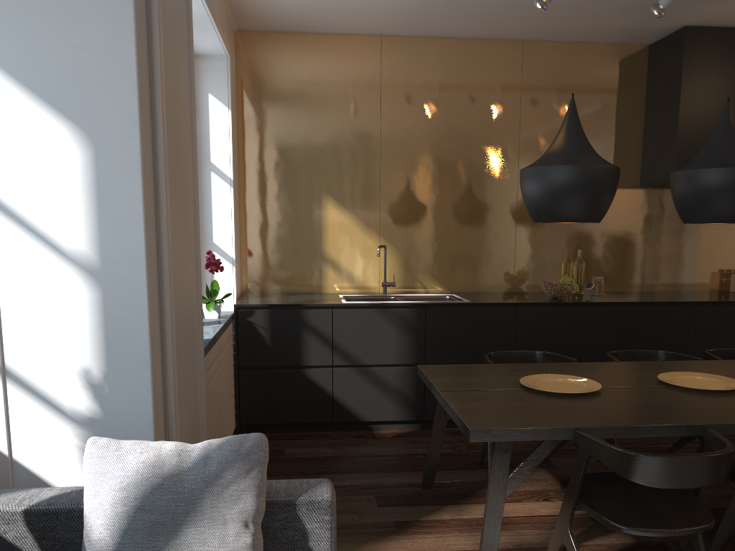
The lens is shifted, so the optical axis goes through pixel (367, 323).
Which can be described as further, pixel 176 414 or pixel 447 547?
pixel 447 547

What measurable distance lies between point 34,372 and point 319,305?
234 cm

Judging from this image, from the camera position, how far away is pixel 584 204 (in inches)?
101

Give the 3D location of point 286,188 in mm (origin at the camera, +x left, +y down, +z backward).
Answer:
(610, -1011, -4754)

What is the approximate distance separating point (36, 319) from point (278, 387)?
7.77 ft

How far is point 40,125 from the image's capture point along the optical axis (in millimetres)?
1895

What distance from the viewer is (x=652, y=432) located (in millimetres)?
2318

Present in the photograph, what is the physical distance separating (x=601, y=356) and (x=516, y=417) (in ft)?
7.63

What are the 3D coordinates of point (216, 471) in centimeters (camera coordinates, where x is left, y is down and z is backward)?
(38, 38, -162)

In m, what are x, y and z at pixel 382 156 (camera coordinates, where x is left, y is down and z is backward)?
(-0.11, -1.26, -4.79)

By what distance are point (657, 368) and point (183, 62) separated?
105 inches

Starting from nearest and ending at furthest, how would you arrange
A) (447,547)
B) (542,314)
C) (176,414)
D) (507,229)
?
(176,414)
(447,547)
(542,314)
(507,229)

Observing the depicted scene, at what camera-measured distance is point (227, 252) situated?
432 centimetres

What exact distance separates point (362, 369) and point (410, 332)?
413mm

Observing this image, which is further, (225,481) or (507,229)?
(507,229)

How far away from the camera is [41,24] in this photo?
73.0 inches

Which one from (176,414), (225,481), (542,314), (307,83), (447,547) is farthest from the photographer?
(307,83)

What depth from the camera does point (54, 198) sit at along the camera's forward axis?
6.33ft

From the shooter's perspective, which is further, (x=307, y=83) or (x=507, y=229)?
(x=507, y=229)

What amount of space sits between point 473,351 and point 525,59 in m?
2.27

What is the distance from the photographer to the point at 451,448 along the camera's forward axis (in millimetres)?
4033

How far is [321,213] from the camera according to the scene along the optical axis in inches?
189

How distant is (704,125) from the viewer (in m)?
4.51
